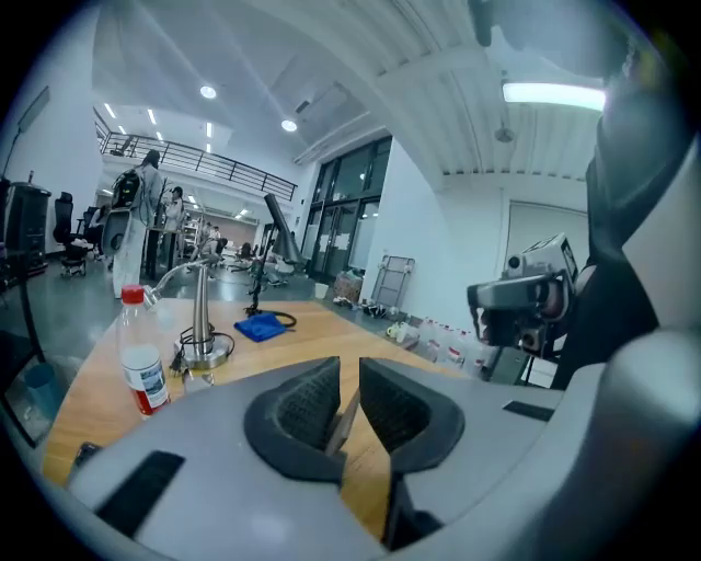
What is the depth value of pixel <409, 218> (meters)? Format: JSON
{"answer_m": 2.75}
What depth would a depth sensor at the camera report for pixel <217, 182> (meters)? Format: JSON
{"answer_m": 3.65}
Estimate the camera's range to pixel <308, 229>. [meters] Format: JSON
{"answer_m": 5.33}
Which is closer to the camera if you compare pixel <475, 258> and pixel <366, 180>? Format: JSON
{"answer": "pixel <475, 258>"}
How far from the camera would you say pixel <397, 327> is (meters)? Format: JSON
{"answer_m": 2.18}
What's the depth to pixel <352, 301> (meters)? Format: JSON
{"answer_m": 3.19}
